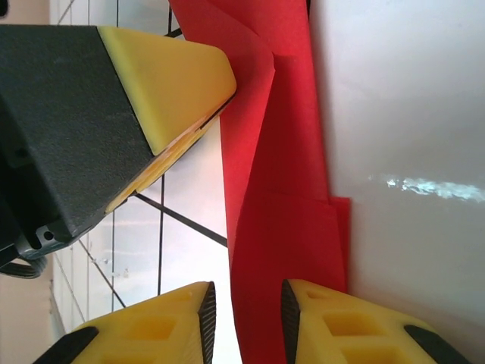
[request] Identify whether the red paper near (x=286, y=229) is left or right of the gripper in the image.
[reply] Pretty sure it's right.
